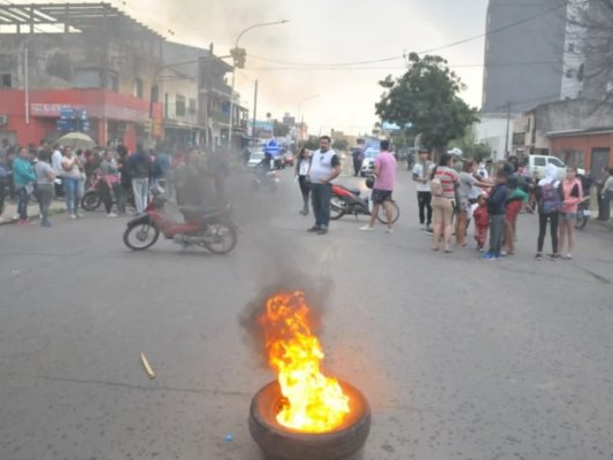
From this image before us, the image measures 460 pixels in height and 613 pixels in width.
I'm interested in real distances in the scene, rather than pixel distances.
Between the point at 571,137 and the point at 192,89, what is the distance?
33.4m

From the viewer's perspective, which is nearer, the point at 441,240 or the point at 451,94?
the point at 441,240

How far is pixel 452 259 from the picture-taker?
9.61m

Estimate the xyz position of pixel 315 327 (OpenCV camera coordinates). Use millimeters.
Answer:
(67, 703, 4329)

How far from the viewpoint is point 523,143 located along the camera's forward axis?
48.1 meters

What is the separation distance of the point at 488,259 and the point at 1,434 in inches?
309

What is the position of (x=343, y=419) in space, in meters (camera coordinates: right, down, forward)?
(0.20, 1.01, 3.20)

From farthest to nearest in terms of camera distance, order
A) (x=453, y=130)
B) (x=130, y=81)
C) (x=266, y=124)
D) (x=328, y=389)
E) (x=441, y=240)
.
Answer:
(x=266, y=124)
(x=453, y=130)
(x=441, y=240)
(x=130, y=81)
(x=328, y=389)

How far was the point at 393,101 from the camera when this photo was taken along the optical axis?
4927cm

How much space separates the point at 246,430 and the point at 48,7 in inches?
198

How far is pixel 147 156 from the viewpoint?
13759 mm

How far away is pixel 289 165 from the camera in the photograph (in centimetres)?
4799

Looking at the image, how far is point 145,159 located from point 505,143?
1836 inches

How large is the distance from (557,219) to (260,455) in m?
8.13

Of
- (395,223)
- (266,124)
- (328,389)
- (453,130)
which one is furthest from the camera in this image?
(266,124)

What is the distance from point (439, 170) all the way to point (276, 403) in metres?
7.35

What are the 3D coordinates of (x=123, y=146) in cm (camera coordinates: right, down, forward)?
(-456, -208, 1488)

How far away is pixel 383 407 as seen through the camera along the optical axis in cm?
395

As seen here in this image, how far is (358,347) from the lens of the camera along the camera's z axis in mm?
5103

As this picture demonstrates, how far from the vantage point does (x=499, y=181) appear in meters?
9.76

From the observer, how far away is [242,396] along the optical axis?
4081 millimetres

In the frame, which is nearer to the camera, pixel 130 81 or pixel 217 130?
pixel 130 81
